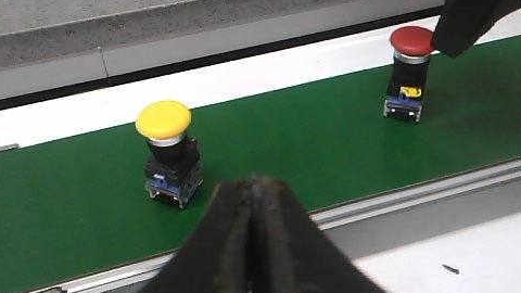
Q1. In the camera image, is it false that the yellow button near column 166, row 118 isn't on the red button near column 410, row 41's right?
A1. No.

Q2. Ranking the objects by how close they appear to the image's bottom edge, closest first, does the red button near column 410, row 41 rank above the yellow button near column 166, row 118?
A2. No.

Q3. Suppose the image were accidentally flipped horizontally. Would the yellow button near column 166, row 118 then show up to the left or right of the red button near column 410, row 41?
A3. Right.

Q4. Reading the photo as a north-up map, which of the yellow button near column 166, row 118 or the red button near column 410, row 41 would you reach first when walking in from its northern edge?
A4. The red button.

